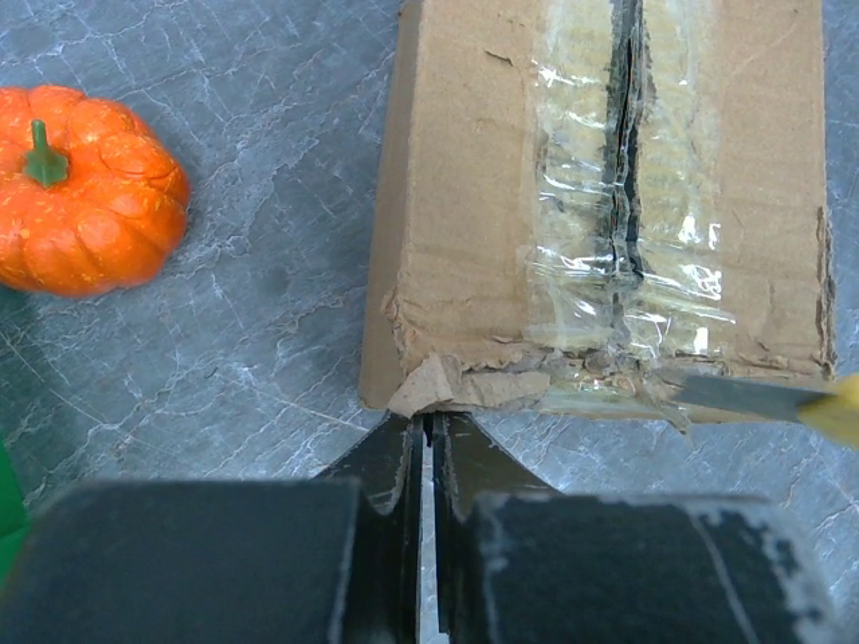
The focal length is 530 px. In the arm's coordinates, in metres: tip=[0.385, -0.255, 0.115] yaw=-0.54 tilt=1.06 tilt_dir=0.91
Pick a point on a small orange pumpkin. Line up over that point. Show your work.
Small orange pumpkin: at (81, 188)
Spot straight below the gripper: (429, 392)
Offset right in the image ≈ -0.115 m
Offset up in the image ≈ 0.073 m
Image right, in the arm's axes = (cos(yaw), sin(yaw)) = (cos(-0.54), sin(-0.54)) = (0.858, -0.514)
Image up, in the arm's axes = (-sin(yaw), cos(yaw)) = (0.514, 0.858)
Move = offset right * image right + offset up * image up = -0.115 * (0.858, -0.514) + 0.073 * (0.514, 0.858) = (-0.061, 0.122) m
New position = tip + move = (0.385, -0.255) + (-0.061, 0.122) = (0.324, -0.133) m
Length of the move = sqrt((-0.061)^2 + 0.122^2) = 0.136 m
Already lined up (within 0.02 m)? 0.136 >= 0.02, so no
